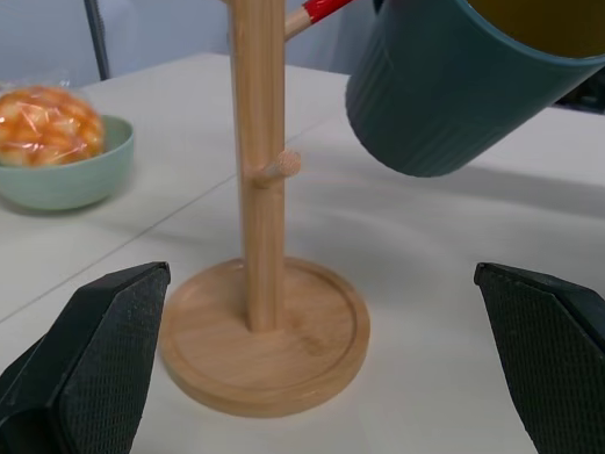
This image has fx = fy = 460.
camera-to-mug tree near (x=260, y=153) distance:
21.3 cm
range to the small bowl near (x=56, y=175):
35.4 cm
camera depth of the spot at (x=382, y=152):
24.3 cm
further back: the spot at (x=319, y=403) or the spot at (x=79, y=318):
the spot at (x=319, y=403)
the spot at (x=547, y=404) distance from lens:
7.6 cm
